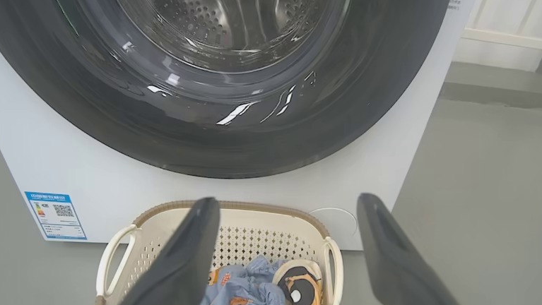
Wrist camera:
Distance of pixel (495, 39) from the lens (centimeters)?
117.5
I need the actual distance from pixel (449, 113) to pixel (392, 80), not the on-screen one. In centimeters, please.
89.1
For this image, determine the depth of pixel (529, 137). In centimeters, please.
104.0
